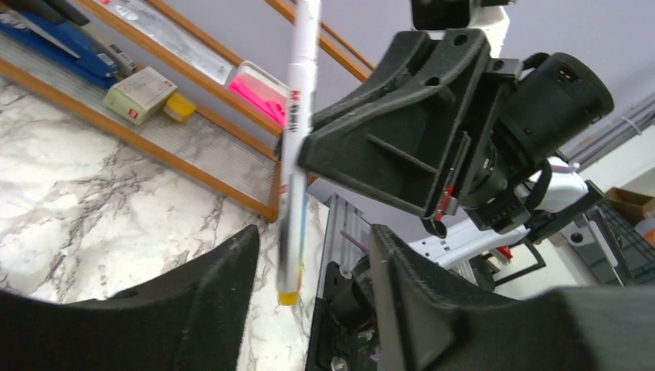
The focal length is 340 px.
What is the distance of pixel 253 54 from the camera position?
63.4cm

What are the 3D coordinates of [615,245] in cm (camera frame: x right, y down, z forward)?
(48.2, 9.4, 55.9)

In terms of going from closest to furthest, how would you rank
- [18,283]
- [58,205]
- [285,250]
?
1. [285,250]
2. [18,283]
3. [58,205]

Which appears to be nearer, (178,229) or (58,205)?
(58,205)

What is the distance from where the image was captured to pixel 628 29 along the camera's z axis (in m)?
0.56

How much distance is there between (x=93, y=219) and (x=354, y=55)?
40.3cm

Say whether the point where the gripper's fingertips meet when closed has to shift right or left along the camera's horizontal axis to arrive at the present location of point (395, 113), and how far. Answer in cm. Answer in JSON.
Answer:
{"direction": "right", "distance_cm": 3.8}

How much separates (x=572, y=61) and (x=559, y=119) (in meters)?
0.04

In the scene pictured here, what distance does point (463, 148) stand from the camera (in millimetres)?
176

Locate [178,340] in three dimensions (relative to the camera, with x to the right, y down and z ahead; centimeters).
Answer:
(-3.1, 3.1, 6.9)

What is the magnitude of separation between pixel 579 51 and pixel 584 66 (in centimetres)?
47.6

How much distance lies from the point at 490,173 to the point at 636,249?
256.8 centimetres

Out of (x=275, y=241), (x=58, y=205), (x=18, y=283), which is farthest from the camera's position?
(x=275, y=241)

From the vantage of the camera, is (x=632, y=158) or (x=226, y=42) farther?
(x=632, y=158)

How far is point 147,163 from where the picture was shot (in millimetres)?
485

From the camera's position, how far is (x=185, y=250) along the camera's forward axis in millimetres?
435

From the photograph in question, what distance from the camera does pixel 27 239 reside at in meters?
0.32

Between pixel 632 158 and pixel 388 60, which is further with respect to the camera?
pixel 632 158

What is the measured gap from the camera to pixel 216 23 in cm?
60.9

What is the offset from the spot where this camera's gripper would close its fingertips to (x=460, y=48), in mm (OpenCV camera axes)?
(73, -90, 20)

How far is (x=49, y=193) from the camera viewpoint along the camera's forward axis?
36.5 cm

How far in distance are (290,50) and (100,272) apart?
1.560 ft

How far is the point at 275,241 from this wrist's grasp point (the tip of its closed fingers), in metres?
0.42

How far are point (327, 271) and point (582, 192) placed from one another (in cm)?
39.3

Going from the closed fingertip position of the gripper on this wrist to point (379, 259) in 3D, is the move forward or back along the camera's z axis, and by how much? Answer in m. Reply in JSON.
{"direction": "back", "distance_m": 0.024}

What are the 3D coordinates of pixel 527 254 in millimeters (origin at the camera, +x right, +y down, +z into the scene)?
(1065, 352, 1801)

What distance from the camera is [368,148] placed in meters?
0.15
